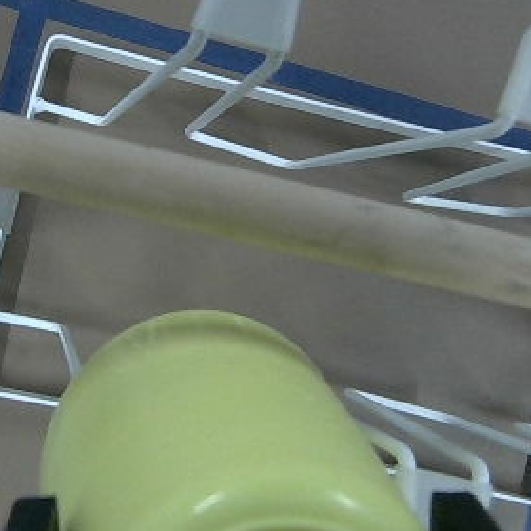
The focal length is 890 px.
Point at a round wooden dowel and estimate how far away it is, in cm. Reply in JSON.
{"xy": [35, 158], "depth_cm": 15.6}
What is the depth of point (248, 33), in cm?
17.9
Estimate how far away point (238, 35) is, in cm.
17.9
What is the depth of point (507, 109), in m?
0.187
